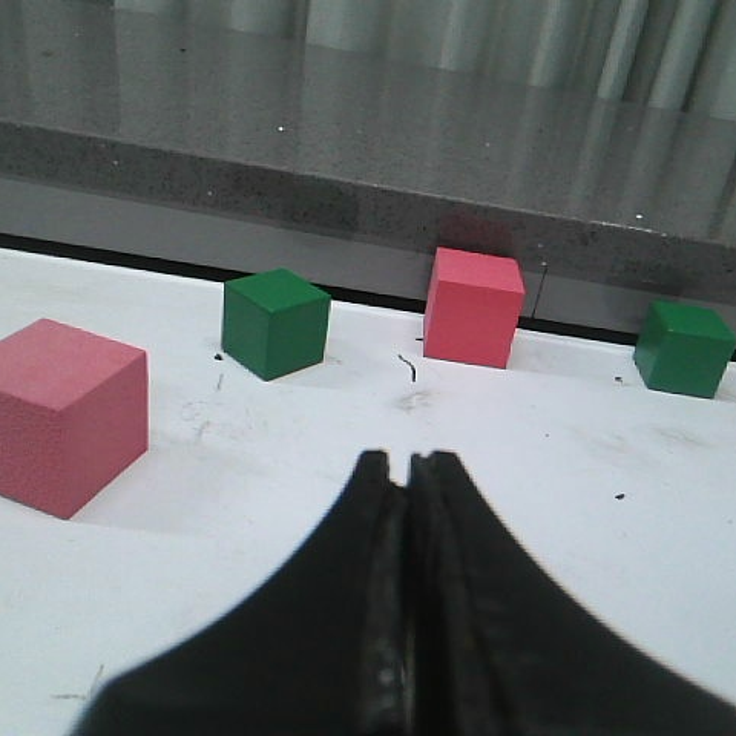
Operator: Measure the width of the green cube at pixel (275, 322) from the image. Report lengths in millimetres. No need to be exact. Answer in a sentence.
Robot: The physical width of the green cube at pixel (275, 322) comes out to 64 mm.
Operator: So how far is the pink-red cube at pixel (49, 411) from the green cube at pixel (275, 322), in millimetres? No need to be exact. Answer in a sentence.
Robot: The real-world distance between the pink-red cube at pixel (49, 411) and the green cube at pixel (275, 322) is approximately 155 mm.
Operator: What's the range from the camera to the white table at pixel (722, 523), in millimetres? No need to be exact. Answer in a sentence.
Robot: The camera sees the white table at pixel (722, 523) at a depth of 413 mm.
